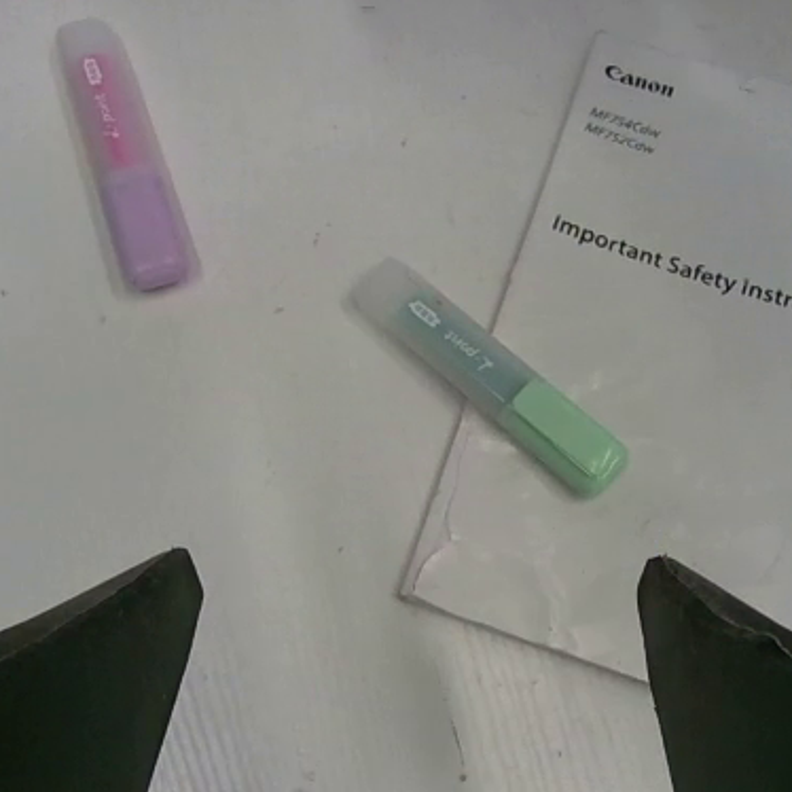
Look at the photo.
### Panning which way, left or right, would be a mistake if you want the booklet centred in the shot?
Left

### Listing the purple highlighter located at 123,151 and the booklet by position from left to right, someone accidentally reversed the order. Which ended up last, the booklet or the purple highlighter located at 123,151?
The purple highlighter

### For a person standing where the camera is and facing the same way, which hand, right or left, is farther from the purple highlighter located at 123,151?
Right

